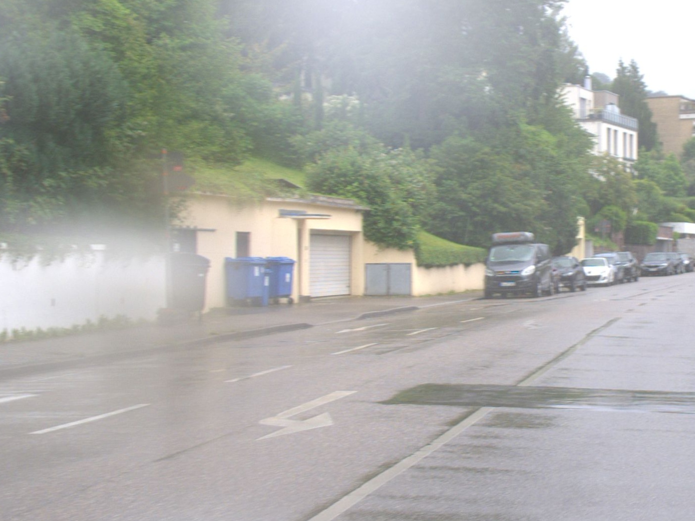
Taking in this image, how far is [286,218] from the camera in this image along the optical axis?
49.5 meters

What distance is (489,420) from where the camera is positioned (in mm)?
15323

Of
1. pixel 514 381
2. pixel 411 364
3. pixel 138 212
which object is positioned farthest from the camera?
pixel 138 212

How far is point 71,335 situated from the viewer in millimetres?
29861

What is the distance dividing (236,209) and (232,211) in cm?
32

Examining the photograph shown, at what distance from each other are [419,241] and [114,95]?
1111 inches

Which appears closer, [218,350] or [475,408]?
[475,408]

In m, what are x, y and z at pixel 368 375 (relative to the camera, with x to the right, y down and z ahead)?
(0.25, 1.35, 20.30)

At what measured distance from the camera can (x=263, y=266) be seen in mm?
46018

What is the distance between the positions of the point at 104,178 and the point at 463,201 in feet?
135

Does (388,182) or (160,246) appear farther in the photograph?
(388,182)

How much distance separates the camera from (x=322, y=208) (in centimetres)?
5233

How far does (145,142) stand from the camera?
3367cm

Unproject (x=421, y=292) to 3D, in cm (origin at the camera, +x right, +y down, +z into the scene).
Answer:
(255, 109, 5887)

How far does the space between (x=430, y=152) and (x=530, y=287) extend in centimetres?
752

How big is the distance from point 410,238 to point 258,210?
478 inches

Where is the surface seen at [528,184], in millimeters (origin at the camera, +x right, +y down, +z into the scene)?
(7706, -3191, 72923)

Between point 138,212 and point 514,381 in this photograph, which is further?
point 138,212

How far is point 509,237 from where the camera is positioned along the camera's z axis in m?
61.7

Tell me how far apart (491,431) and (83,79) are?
60.2 ft

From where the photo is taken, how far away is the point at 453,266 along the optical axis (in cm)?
6303

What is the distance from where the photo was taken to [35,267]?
2873 cm

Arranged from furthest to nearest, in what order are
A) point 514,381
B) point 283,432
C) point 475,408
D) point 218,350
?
point 218,350, point 514,381, point 475,408, point 283,432
